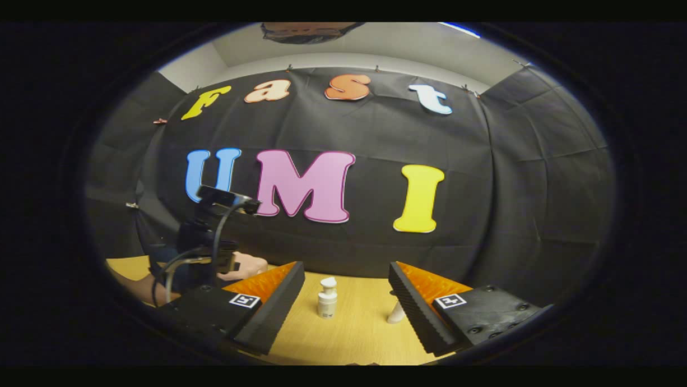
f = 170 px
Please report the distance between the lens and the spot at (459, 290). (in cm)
6.8
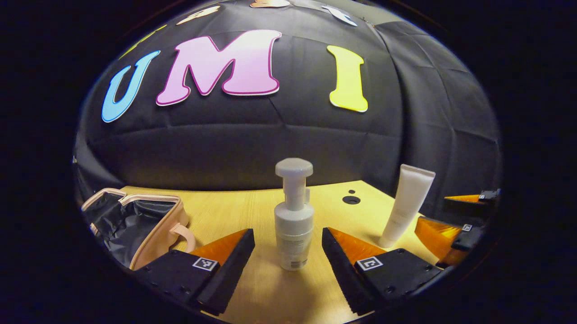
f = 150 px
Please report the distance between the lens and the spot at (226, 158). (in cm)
39.7
